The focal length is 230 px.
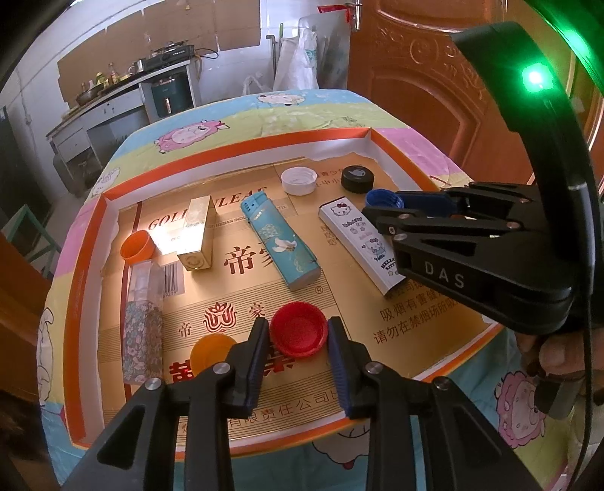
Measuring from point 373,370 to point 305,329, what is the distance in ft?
0.17

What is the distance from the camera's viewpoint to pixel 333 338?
0.10 metres

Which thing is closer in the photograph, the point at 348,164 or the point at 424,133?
the point at 348,164

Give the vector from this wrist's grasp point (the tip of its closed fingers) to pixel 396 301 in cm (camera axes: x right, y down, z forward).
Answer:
(6.2, -1.0, 0.8)

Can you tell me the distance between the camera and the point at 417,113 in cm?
52.2

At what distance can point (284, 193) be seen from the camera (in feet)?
0.63

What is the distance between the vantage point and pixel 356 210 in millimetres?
162

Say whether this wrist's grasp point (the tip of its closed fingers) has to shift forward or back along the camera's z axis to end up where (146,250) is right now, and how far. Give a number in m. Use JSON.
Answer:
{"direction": "forward", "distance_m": 0.019}

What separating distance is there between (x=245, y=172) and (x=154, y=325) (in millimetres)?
164

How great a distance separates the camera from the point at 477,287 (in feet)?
0.20

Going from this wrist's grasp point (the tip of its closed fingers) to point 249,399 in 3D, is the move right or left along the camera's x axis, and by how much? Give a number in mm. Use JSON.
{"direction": "left", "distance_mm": 17}

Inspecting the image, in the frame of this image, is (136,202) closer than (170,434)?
No

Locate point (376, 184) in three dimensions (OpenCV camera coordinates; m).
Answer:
(0.071, -0.074, 0.199)

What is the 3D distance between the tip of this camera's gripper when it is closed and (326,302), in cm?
2.2

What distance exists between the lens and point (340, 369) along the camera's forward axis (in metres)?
0.08

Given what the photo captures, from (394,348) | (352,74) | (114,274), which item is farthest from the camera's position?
(352,74)

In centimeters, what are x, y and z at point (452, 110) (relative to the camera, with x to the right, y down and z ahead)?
(39.2, -39.3, 39.9)

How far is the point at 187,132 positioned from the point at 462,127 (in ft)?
2.01

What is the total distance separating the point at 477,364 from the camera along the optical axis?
11.0 cm

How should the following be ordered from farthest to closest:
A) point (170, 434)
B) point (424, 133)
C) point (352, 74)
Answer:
point (352, 74)
point (424, 133)
point (170, 434)

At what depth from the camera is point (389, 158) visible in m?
0.20

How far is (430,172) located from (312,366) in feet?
0.82

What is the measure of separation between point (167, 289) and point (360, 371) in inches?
5.23

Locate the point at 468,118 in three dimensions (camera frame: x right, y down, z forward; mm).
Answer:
(410, -354, 365)

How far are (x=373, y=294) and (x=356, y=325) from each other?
0.02 meters

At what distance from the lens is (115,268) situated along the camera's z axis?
5.97 inches

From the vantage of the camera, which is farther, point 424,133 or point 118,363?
point 424,133
